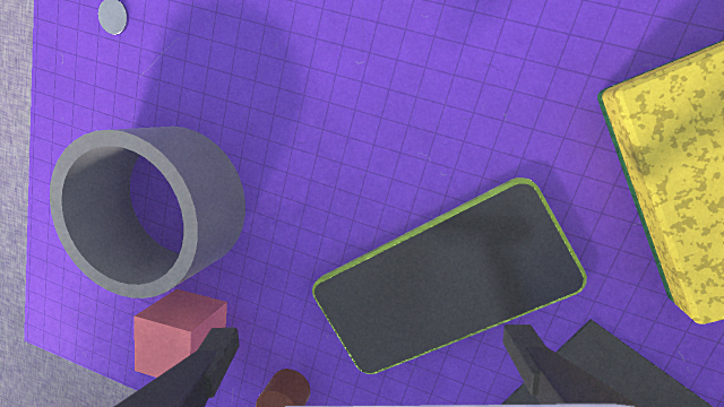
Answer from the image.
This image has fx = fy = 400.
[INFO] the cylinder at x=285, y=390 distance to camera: 9.7 inches
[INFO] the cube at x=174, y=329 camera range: 9.2 inches
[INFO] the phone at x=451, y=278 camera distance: 8.6 inches
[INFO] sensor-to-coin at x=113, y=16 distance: 9.3 inches
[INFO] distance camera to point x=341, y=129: 8.8 inches
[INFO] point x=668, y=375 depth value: 8.3 inches
